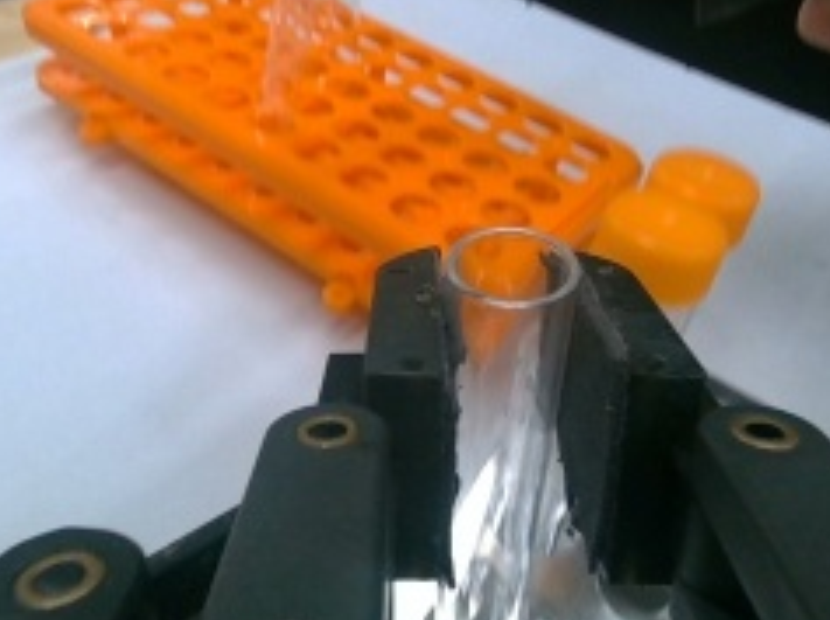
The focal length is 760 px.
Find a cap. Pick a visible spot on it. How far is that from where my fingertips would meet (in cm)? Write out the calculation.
Where the fingertips would meet: pixel (484, 355), depth ~ 11.4 cm
Cap: pixel (695, 173), depth ~ 14.2 cm
Ahead = object depth - fingertip depth = 14.2 - 11.4 = 2.8 cm
Right of the fingertips ~ 4.2 cm
Down from the fingertips ~ -3.2 cm
Distance = sqrt(ahead**2 + right**2 + down**2) = sqrt(2.8**2 + 4.2**2 + (-3.2)**2) = 6.0 cm
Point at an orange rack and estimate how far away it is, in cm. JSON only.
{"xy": [418, 155], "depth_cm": 28.2}
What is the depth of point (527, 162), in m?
0.29
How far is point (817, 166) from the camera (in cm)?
42.6
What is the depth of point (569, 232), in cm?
26.4
